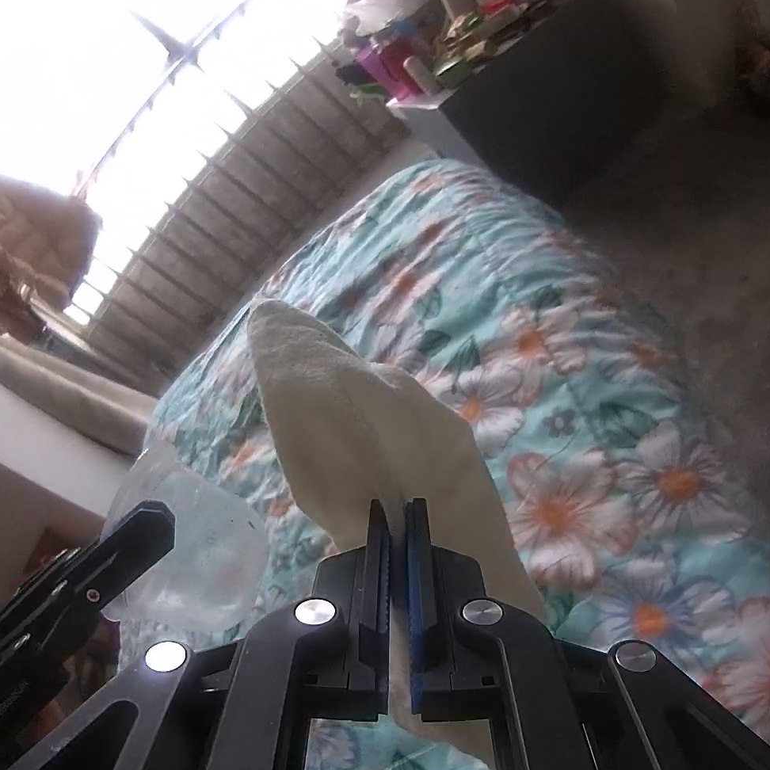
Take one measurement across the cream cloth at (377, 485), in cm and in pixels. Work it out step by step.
Real span ≈ 4.9 cm
Edge pixels: (333, 539), (444, 406)
Span in the image = sqrt((444 - 333)^2 + (539 - 406)^2) = 173 px
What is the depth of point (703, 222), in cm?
82.5
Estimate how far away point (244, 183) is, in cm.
219.1
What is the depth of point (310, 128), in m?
2.123
